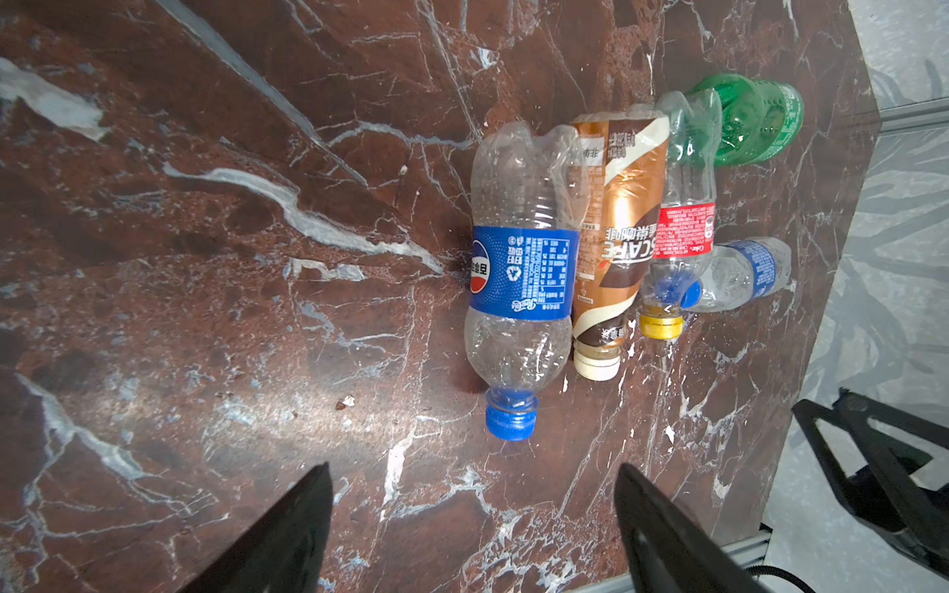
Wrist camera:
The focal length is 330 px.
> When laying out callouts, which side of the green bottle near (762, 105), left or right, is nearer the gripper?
left
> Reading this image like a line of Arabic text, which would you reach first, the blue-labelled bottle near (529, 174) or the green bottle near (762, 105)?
the green bottle
